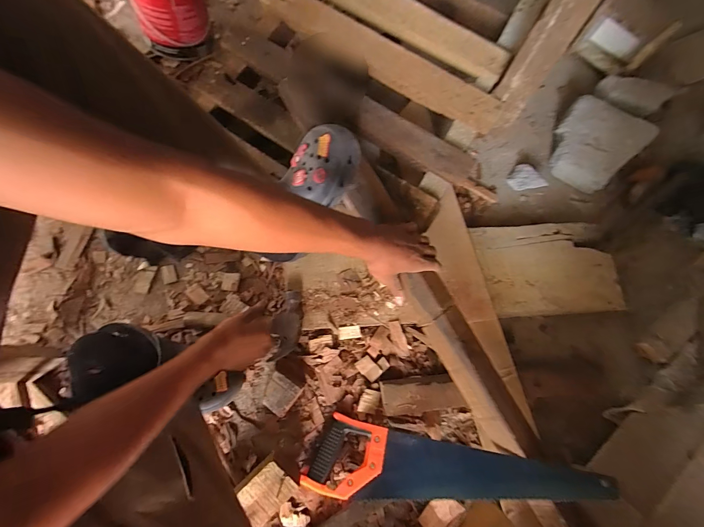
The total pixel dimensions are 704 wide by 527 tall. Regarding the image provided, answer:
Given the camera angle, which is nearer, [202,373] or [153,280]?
[202,373]

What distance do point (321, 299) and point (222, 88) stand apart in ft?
1.479

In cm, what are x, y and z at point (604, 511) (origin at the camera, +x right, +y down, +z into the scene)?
(41.2, 40.4, 54.0)

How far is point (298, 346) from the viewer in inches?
24.56

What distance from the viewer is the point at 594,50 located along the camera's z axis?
2.842 feet

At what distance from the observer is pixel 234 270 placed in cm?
66.2

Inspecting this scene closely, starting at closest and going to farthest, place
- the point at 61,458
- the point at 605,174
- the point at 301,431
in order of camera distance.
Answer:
the point at 61,458 → the point at 301,431 → the point at 605,174

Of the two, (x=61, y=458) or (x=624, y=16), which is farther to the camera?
(x=624, y=16)

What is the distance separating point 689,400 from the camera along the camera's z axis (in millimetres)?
569

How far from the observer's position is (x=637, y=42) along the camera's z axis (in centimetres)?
77.6

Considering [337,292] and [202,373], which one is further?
[337,292]

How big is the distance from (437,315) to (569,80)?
781mm

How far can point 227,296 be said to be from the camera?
2.106 feet

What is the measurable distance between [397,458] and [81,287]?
2.157 ft

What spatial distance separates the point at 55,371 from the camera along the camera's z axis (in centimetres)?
58.8

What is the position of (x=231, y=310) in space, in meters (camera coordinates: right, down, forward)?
(-0.230, 0.089, 0.632)

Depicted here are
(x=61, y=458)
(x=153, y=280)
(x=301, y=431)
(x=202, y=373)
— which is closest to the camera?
(x=61, y=458)

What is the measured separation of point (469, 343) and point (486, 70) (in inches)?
19.33

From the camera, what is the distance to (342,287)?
635 millimetres

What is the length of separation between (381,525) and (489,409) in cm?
27.6

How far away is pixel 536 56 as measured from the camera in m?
0.523

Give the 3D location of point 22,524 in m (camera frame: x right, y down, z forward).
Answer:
(-0.239, 0.190, 0.240)

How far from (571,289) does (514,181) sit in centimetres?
26.2
